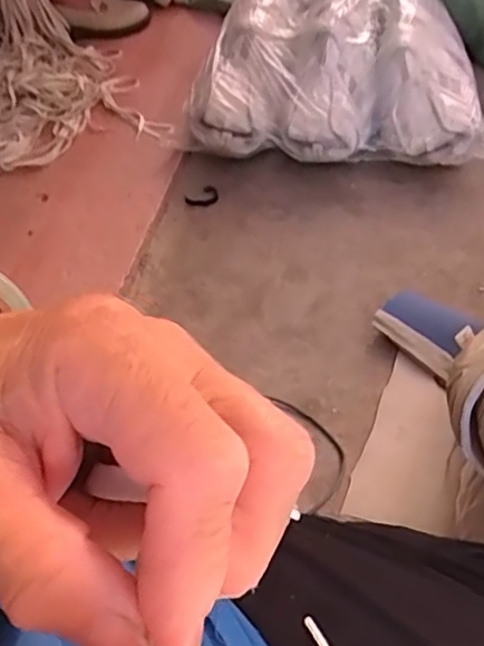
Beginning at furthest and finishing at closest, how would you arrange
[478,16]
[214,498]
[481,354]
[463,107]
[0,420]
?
[478,16] → [463,107] → [481,354] → [0,420] → [214,498]

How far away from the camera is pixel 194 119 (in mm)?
1078

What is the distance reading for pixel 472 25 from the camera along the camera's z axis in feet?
4.048

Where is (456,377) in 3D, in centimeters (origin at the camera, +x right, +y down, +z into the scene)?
(18.4, 4.8, 53.0)

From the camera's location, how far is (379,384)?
818mm

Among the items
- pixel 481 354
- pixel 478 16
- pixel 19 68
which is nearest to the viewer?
pixel 481 354

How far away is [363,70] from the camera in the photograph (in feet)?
3.449

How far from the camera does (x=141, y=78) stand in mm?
1429

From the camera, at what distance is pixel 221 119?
1.073 metres

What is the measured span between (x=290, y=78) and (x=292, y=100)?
4.1 cm

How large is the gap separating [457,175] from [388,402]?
0.468m

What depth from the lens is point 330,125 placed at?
1048 mm

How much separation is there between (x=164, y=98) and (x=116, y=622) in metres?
1.366

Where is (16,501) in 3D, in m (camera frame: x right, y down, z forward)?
(-0.045, 0.036, 0.124)

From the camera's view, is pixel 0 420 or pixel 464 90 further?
pixel 464 90

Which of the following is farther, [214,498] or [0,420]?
[0,420]

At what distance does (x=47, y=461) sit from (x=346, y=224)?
0.965m

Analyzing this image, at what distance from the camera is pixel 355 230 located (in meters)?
1.047

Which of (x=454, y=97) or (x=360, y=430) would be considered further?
(x=454, y=97)

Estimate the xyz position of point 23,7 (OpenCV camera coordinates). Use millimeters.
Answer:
(-463, -665, 1428)

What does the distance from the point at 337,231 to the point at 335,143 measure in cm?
13.8

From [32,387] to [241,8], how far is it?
116.3cm

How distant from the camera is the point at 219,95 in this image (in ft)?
3.537
